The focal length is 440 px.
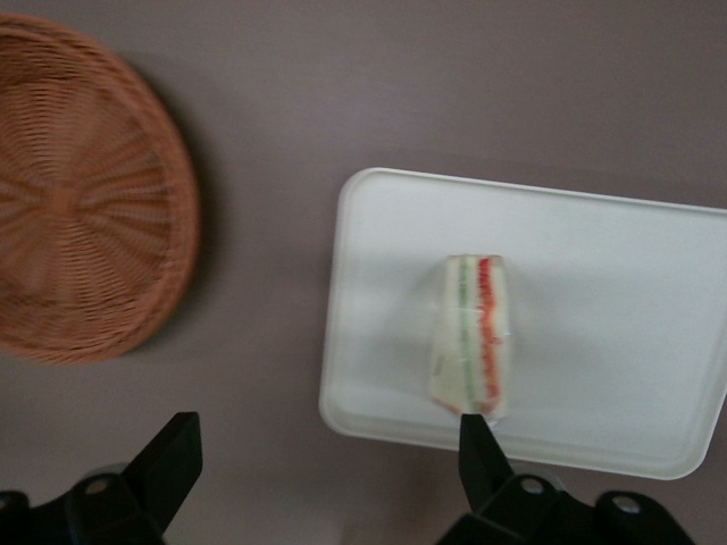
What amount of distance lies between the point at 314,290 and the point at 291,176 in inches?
4.26

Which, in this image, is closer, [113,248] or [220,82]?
[220,82]

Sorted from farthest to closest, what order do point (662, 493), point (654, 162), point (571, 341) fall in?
point (662, 493), point (571, 341), point (654, 162)

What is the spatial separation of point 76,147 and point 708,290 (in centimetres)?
58.6

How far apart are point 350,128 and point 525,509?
0.349 metres

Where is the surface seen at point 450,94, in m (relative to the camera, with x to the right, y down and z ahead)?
(0.072, -0.157, 0.376)

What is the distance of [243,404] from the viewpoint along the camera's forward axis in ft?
1.508

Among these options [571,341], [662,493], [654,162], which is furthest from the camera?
[662,493]

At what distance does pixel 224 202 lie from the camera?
41.2 cm

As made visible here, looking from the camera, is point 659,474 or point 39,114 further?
point 659,474

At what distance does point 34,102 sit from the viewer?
0.395 meters

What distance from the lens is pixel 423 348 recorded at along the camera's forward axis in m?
0.427

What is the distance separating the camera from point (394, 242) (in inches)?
16.00

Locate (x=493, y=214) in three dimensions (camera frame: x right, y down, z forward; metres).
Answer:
(0.113, -0.058, 0.393)

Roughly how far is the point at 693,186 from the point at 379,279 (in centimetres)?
28.2

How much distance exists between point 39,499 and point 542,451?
566 mm

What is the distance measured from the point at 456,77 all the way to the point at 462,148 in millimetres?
58

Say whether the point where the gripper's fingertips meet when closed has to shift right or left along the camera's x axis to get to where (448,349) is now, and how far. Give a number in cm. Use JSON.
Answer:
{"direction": "right", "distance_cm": 8.3}

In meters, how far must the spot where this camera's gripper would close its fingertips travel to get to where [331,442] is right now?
0.322

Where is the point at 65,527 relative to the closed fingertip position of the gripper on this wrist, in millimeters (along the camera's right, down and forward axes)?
(-52, 1, -70)

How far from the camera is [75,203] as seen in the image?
41.2cm

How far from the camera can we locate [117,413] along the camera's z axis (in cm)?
47.5

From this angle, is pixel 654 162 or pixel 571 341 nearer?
pixel 654 162

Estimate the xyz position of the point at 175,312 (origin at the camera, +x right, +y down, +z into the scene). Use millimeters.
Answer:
(-192, 35, 441)

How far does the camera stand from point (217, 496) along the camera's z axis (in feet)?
1.603

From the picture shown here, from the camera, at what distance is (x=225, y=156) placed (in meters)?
0.402

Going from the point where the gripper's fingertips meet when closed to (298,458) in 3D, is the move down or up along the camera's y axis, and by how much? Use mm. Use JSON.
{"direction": "down", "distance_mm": 140}
